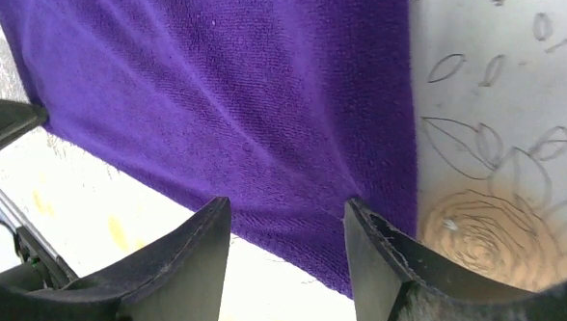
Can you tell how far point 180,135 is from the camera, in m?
0.218 m
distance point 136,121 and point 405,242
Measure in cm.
19.1 cm
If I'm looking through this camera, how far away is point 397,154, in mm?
135 mm
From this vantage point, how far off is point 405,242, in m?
0.099 m
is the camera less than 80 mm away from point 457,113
No
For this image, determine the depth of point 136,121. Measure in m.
0.246 m
